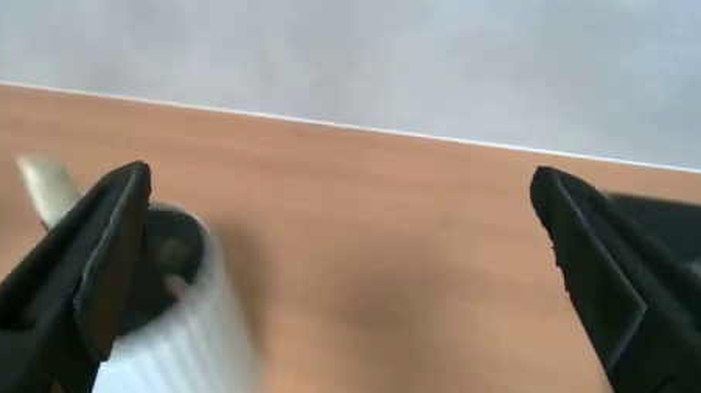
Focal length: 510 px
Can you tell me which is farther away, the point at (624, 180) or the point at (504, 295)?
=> The point at (624, 180)
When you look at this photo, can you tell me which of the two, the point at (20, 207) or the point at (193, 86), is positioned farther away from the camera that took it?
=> The point at (193, 86)
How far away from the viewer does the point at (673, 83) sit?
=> 65.1 cm
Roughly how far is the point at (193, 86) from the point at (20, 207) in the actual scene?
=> 34.1 cm
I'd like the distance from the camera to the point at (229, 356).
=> 42.5 cm
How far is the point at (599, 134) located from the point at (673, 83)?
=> 10.5 cm
